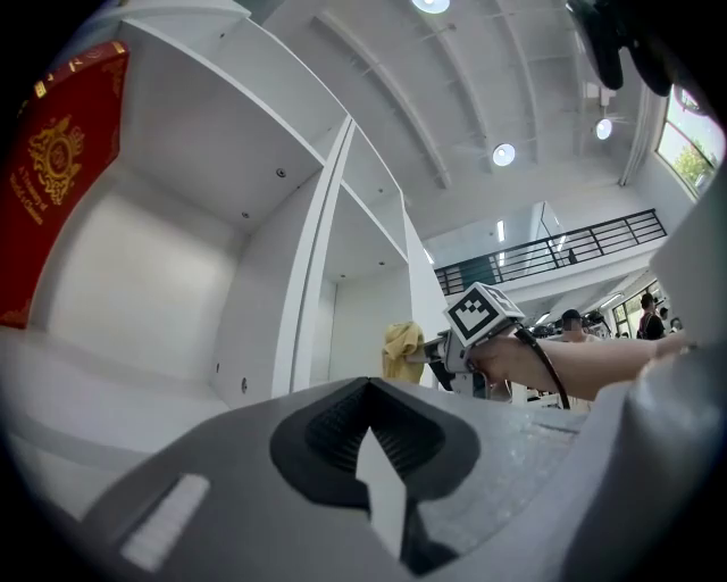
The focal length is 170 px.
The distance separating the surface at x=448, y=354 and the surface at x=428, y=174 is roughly 381.8 centimetres.
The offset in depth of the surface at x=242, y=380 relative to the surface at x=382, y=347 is -24.5 centimetres.
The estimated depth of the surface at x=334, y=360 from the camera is 44.3 centimetres.
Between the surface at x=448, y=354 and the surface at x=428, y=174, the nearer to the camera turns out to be the surface at x=448, y=354.
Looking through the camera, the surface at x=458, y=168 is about 263.8 centimetres away.
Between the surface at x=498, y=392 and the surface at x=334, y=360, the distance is 37.7 centimetres.
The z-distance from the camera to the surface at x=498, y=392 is 16.6 centimetres.
